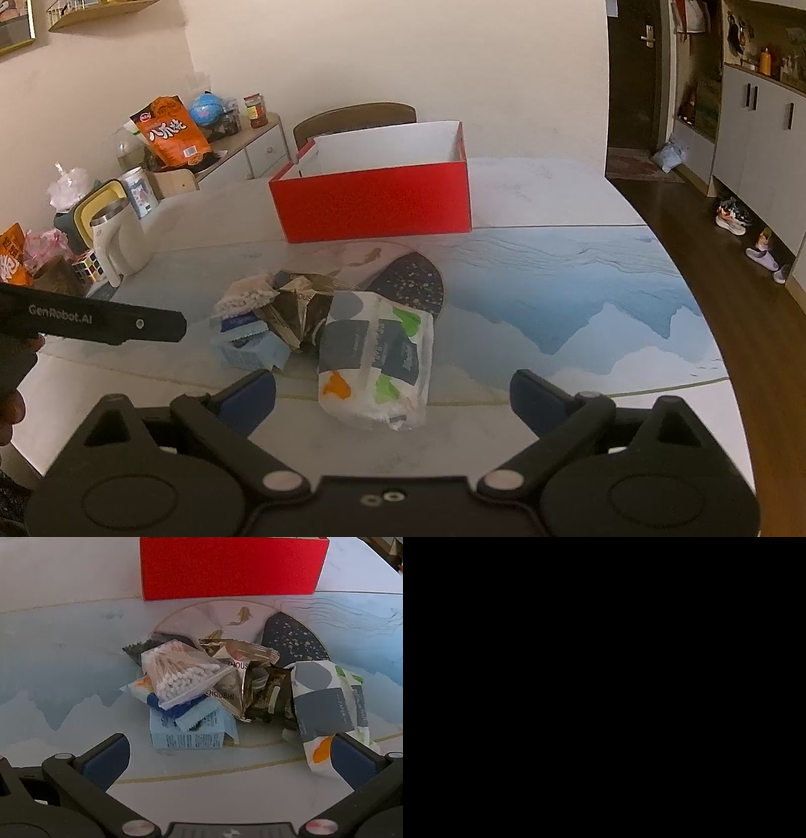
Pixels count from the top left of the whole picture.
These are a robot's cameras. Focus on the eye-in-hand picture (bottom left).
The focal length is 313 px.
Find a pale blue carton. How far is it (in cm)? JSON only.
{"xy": [187, 734], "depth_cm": 28.4}
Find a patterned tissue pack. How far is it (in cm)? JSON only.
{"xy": [329, 708], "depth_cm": 28.6}
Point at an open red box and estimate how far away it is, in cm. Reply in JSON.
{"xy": [234, 567], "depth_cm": 44.7}
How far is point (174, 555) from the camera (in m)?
0.411
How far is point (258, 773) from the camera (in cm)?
29.6
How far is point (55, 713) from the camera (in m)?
0.313
